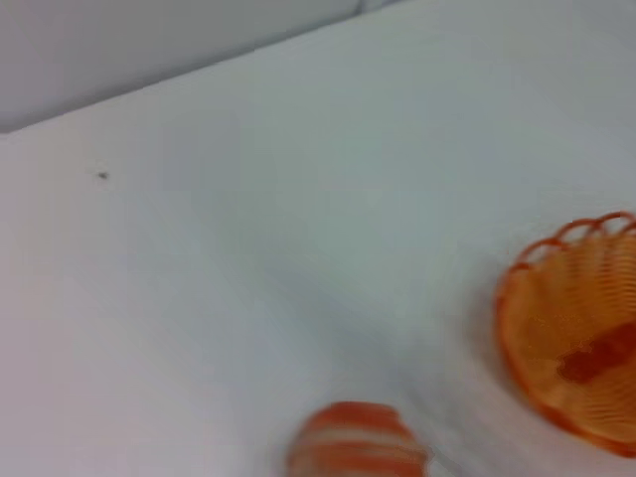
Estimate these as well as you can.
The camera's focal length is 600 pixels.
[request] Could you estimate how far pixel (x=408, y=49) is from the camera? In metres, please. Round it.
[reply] 0.49
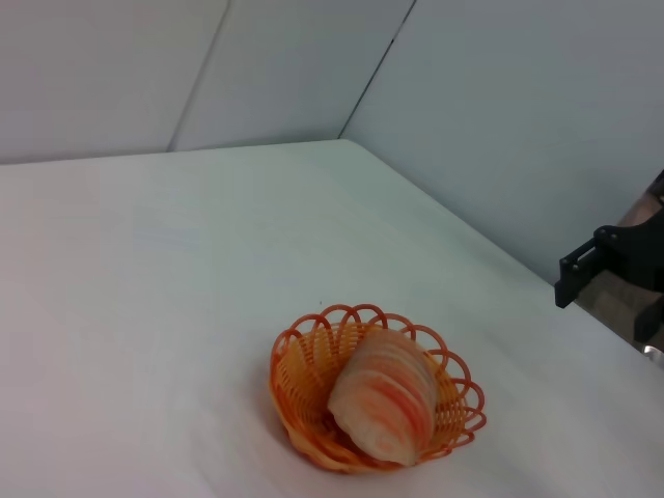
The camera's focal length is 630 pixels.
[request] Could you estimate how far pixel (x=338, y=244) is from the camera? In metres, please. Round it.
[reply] 0.65
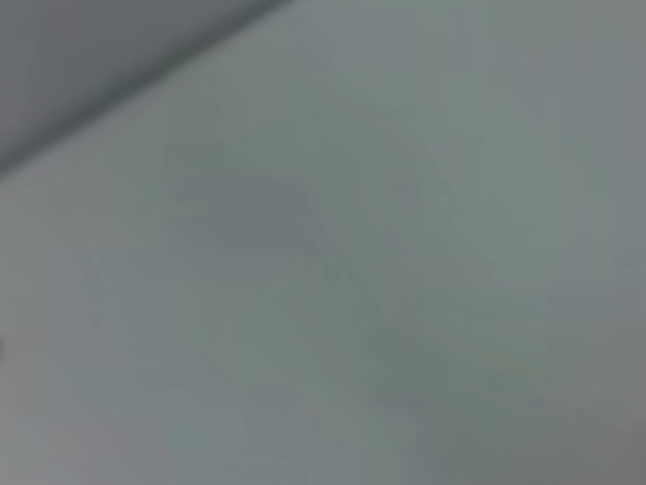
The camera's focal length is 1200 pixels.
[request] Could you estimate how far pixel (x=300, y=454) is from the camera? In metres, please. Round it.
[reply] 0.33
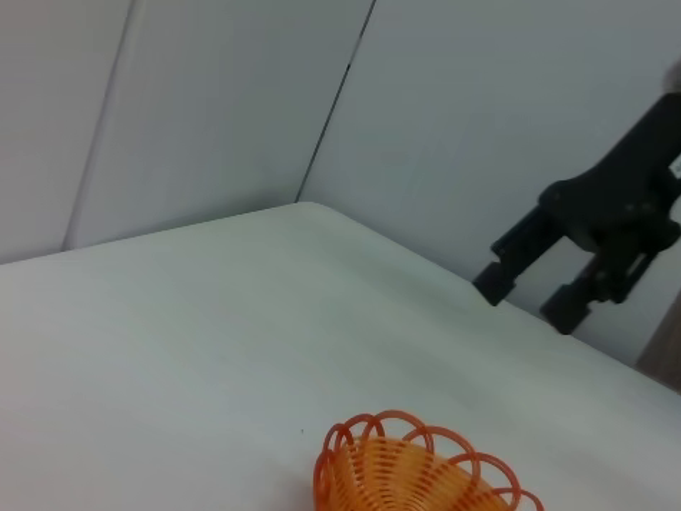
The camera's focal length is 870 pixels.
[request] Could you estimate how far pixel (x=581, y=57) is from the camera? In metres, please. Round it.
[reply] 0.87
